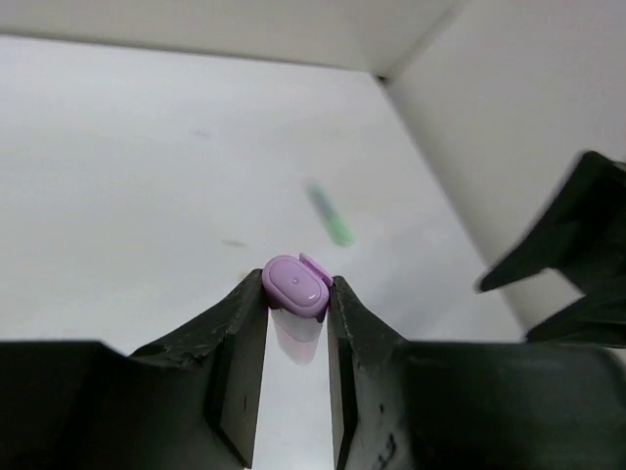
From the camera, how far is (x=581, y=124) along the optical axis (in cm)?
70.8

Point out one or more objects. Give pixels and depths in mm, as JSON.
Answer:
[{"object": "lilac marker", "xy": [295, 283], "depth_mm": 133}, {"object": "green marker", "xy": [332, 214], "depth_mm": 598}]

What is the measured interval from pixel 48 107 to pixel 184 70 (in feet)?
0.655

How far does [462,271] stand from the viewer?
73.5 cm

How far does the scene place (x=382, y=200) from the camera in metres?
0.688

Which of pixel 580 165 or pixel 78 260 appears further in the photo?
pixel 78 260

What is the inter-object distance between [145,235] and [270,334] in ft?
0.592

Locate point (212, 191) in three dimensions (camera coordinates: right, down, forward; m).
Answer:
(-0.129, -0.061, 0.495)

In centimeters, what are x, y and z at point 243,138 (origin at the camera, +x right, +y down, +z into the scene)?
(-10.3, -14.6, 56.3)

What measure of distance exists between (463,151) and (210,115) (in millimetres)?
599

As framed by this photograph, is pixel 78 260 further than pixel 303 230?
No

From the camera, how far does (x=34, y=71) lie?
0.427 m

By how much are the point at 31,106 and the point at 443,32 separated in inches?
31.19

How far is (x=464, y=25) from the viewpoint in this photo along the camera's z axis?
82.0 cm

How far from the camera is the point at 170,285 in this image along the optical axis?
412 mm

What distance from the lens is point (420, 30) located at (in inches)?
31.28

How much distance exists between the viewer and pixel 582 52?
2.241 feet

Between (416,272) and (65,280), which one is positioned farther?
(416,272)
